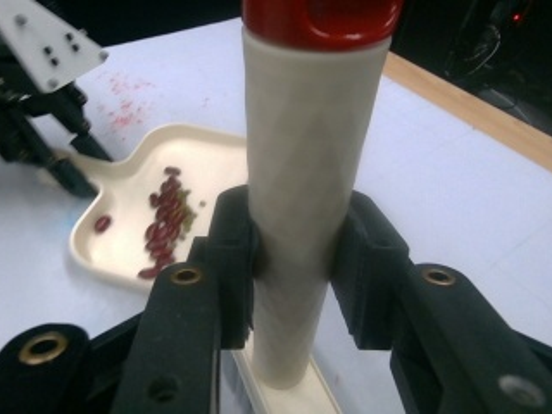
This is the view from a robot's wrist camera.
Prompt: What's the range from the camera to the point at (23, 278)? [centimeters]
Response: 25.7

Prompt: Quick one: the point at (319, 204) or the point at (490, 275), which is farther out from the camera?
Response: point at (490, 275)

Prompt: Which one is closer up, the point at (375, 164) or the point at (413, 271)?
Response: point at (413, 271)

Prompt: Measure the straight-line distance from the point at (375, 164) to the point at (23, 278). [centimeters]
Response: 31.3

Prompt: For this image, determine the depth of the point at (390, 204). [centimeters]
Response: 33.7

